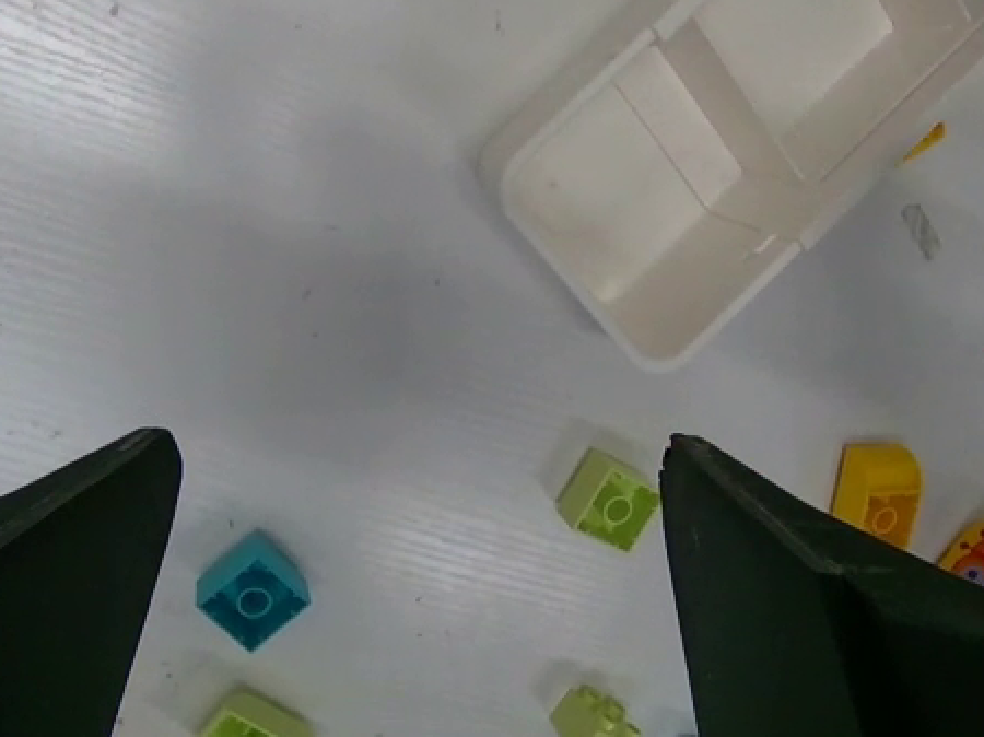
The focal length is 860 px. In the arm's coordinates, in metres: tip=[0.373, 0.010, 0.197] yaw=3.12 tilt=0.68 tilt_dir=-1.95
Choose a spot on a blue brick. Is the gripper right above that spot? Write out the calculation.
Blue brick: at (252, 589)
Spot straight below the gripper: (291, 280)
Error right in the image ≈ -0.021 m
Error up in the image ≈ -0.117 m
Image right, in the arm's axes = (cos(yaw), sin(yaw)) = (cos(3.12), sin(3.12)) = (-1.000, 0.022)
Image up, in the arm's axes = (-sin(yaw), cos(yaw)) = (-0.022, -1.000)
Move = error right · image right + error up · image up = -0.021 · (-1.000, 0.022) + (-0.117) · (-0.022, -1.000) = (0.024, 0.117) m
Goal = tip + move = (0.373, 0.010) + (0.024, 0.117) = (0.397, 0.127) m
Length of the move = √(0.024² + 0.117²) = 0.119 m
Lined up (within 0.02 m)? 0.119 ≥ 0.02, so no
